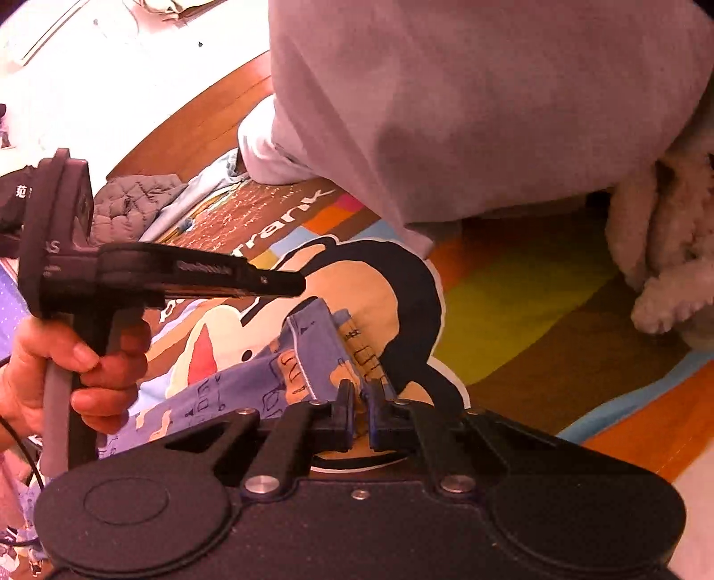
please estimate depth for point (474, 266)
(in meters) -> 0.245 meters.
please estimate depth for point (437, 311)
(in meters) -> 0.233 meters.
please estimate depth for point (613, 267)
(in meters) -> 0.175 meters.
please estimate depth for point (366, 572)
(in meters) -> 0.035 meters.
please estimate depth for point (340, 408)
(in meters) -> 0.104 meters.
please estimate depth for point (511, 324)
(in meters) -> 0.192 meters.
